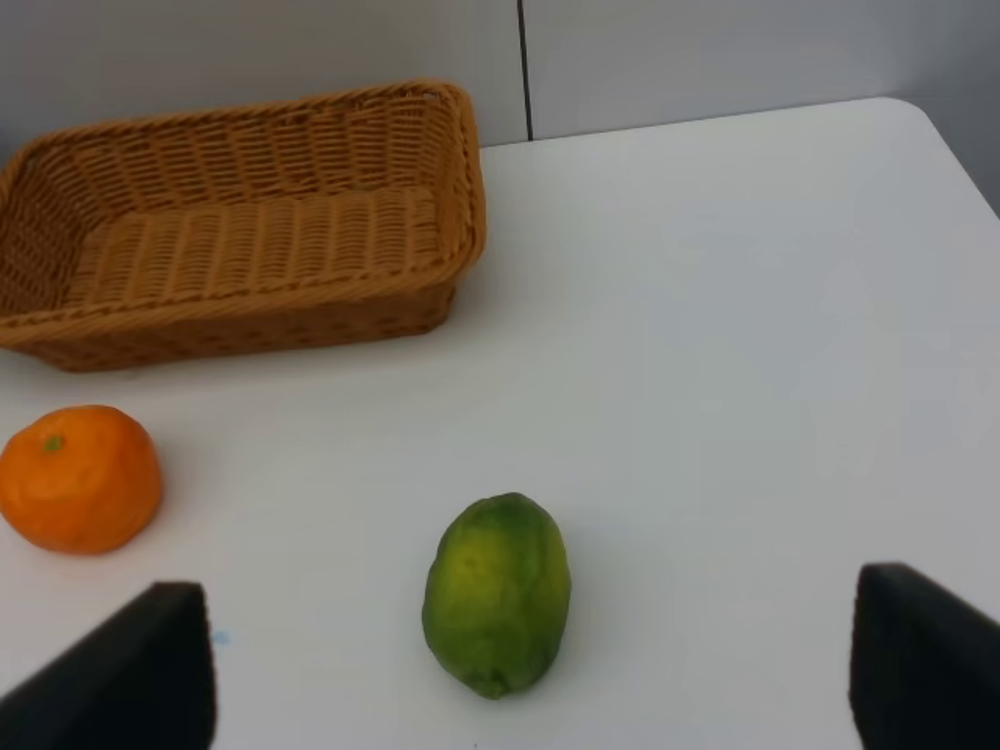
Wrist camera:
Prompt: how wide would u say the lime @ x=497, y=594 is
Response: 2in

